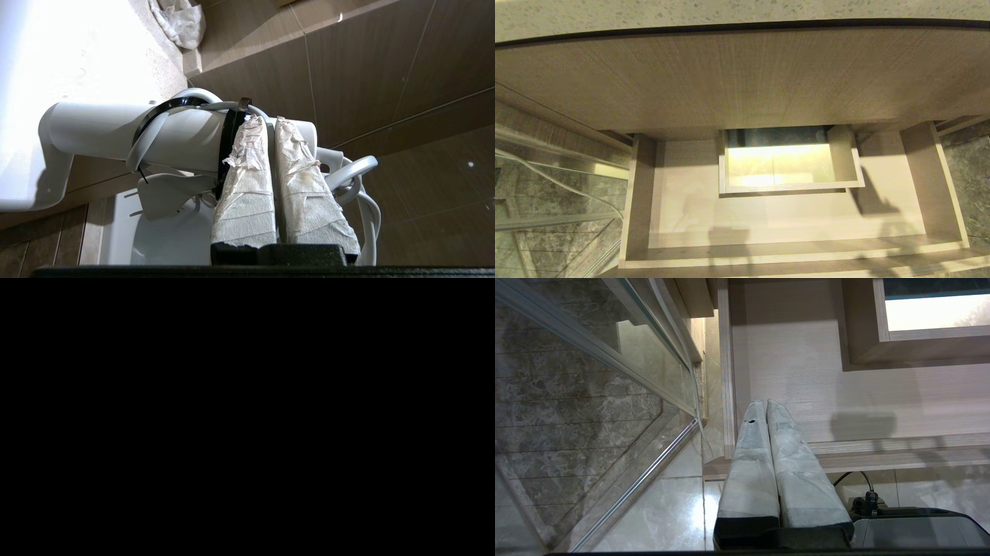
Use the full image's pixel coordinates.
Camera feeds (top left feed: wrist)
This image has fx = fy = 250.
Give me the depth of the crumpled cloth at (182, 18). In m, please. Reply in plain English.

The range from the camera to the crumpled cloth at (182, 18) is 0.58 m.

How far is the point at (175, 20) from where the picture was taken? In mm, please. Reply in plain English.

The depth of the point at (175, 20) is 582 mm.

